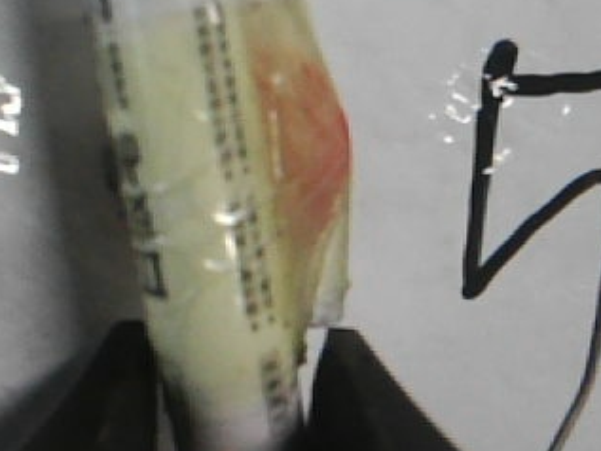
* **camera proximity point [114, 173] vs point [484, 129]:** Point [114, 173]
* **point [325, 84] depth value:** 103 mm
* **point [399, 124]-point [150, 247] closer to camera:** Point [150, 247]
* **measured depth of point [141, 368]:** 98 mm
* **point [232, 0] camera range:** 88 mm
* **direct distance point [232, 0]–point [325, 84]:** 19 mm
